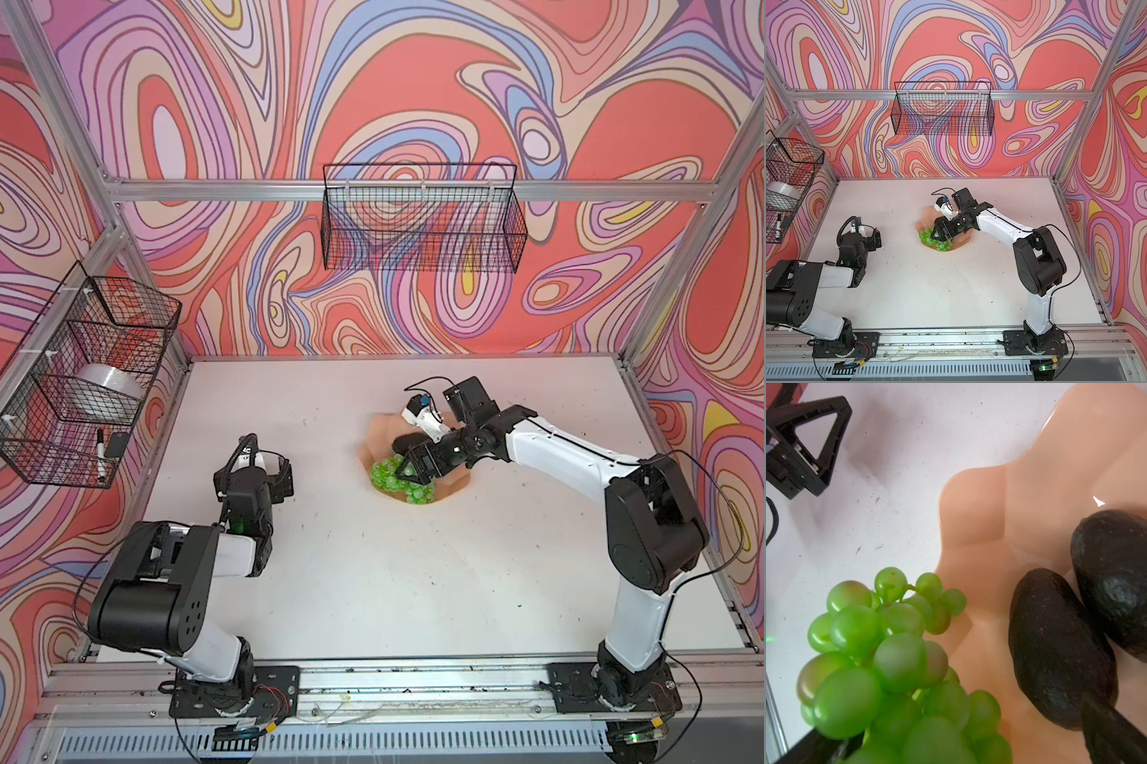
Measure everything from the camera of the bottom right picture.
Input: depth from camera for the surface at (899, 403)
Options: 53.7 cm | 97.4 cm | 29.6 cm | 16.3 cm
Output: 29.6 cm
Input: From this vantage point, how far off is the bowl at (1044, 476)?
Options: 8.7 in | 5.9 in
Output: 5.9 in
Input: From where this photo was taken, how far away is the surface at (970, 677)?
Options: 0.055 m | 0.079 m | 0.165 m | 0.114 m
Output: 0.165 m
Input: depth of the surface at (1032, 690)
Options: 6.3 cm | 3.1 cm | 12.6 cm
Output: 12.6 cm
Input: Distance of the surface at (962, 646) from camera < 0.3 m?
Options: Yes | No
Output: Yes
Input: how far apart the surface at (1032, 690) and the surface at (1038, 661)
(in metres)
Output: 0.017 m
